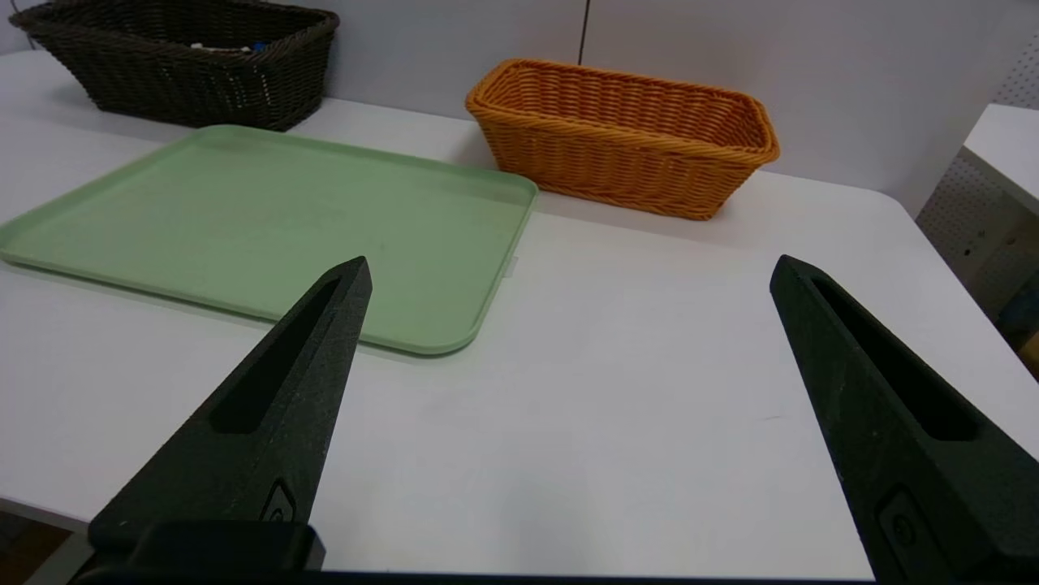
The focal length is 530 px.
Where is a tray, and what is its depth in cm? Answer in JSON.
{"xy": [214, 226], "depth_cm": 43.9}
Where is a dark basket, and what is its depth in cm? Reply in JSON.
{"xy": [120, 41], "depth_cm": 51.6}
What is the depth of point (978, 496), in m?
0.06
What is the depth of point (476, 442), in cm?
29.6
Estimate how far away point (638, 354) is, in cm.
36.3
